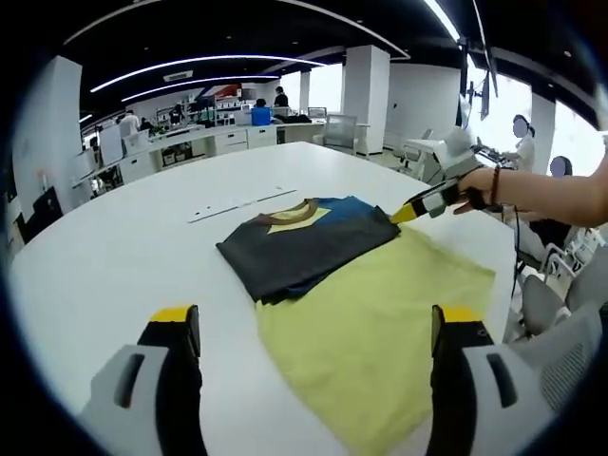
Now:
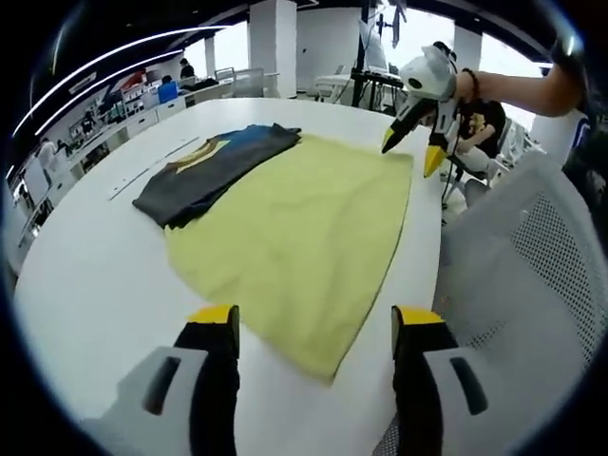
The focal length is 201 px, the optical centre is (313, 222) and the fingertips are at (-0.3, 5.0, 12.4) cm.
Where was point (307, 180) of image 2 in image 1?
[404, 290]
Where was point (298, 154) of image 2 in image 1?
[398, 251]
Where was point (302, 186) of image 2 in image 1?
[399, 297]
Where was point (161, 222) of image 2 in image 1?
[252, 293]
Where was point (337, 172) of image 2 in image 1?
[432, 285]
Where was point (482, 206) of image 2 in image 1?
[537, 347]
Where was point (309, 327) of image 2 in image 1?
[374, 434]
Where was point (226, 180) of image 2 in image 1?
[326, 267]
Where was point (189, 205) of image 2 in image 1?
[286, 287]
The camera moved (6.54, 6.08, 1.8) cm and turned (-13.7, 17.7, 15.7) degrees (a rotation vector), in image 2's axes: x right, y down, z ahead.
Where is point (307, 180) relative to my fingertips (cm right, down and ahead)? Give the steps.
Same point in image 1: (404, 290)
Lens distortion: too large to triangulate
Depth by eye ≈ 27.3 cm
Right of the camera = (x - centre x) · depth / focal length = (307 - 313) · 27.3 / 201 = -0.8 cm
Down from the camera = (y - centre y) · depth / focal length = (180 - 222) · 27.3 / 201 = -5.7 cm
From the fingertips = (right, down, depth) - fingertips = (-0.8, -5.7, 27.3) - (-0.3, 5.0, 12.4) = (-0.5, -10.7, 14.9) cm
Between the fingers? no
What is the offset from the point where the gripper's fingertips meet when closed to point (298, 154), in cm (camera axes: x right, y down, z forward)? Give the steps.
Same point in image 1: (398, 251)
Lens distortion: too large to triangulate
Depth by eye ≈ 33.2 cm
Right of the camera ≈ -2.5 cm
Down from the camera ≈ -11.8 cm
From the fingertips = (right, down, depth) - fingertips = (-2.5, -11.8, 33.2) - (-0.3, 5.0, 12.4) = (-2.2, -16.8, 20.8) cm
Between the fingers? no
